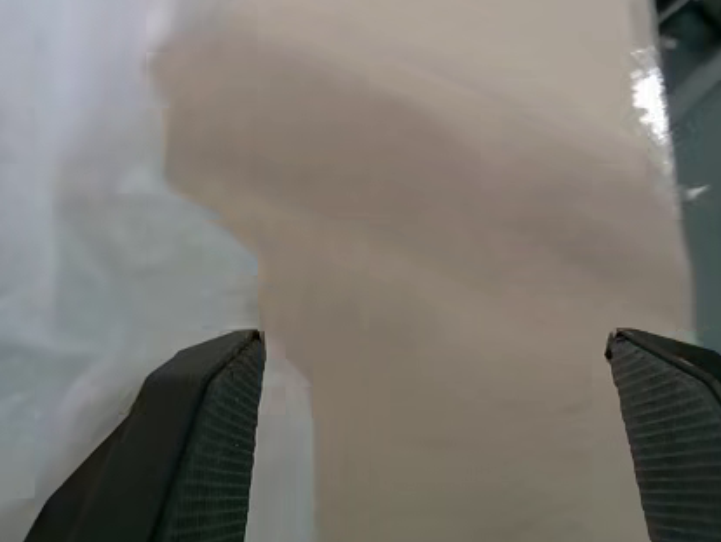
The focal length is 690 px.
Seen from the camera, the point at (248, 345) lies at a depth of 9.2 cm.
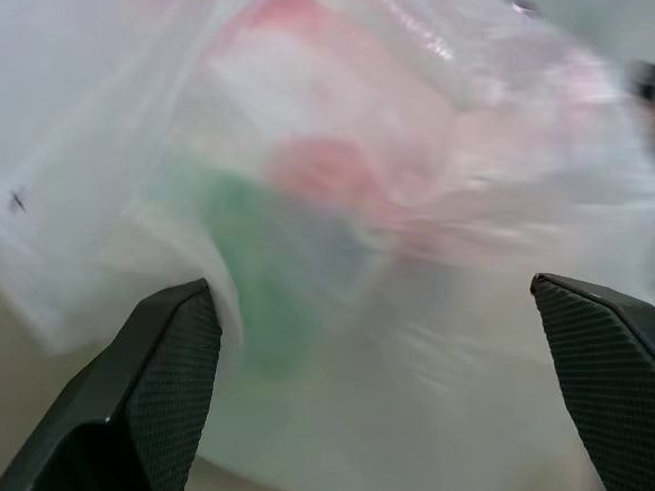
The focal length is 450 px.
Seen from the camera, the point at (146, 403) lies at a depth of 6.0 cm.
